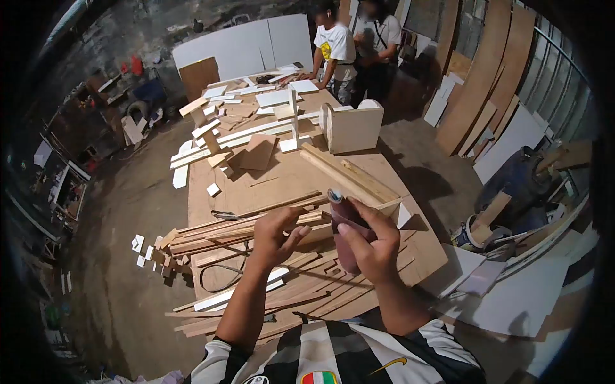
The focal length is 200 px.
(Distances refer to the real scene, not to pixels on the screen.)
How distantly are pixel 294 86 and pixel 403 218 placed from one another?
0.831m

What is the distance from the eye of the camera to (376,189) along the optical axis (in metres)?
0.942

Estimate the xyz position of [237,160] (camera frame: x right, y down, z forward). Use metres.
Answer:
(-0.415, -0.147, 1.145)

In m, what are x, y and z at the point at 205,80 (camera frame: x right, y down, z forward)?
(-1.611, -1.681, 2.549)

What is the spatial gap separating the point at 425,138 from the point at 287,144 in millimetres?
2053

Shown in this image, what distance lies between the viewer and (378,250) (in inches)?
10.27

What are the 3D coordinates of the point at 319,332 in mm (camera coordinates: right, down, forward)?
(34, 356, 377)

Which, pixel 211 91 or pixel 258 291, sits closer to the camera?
pixel 258 291

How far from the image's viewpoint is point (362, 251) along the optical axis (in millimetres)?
267

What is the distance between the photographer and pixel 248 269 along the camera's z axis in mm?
342

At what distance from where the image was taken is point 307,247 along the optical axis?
0.829 meters

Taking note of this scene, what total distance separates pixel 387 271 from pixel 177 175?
136.9 cm

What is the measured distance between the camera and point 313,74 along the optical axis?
174.4 cm

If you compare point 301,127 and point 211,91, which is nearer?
point 301,127

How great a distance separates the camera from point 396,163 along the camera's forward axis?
2055 mm

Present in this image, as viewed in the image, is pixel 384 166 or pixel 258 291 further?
pixel 384 166

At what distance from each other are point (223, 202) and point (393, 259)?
37.36 inches

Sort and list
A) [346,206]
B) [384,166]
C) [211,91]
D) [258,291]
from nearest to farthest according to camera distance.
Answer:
[346,206] < [258,291] < [384,166] < [211,91]

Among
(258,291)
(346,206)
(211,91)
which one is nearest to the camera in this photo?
(346,206)

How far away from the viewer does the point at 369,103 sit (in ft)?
3.246

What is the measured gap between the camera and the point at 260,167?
1132mm

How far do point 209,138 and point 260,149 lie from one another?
334 millimetres

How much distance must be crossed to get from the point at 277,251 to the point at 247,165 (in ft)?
2.874
